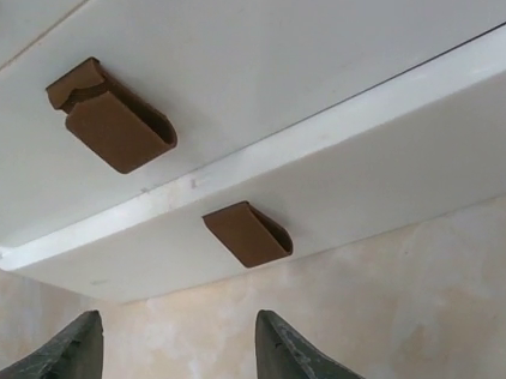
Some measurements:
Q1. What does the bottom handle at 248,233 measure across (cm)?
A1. It's about 2.1 cm across.

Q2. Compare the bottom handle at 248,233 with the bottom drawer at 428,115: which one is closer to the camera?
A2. The bottom drawer is nearer the lens.

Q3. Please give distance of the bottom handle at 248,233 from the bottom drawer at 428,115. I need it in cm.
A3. It's about 7.6 cm.

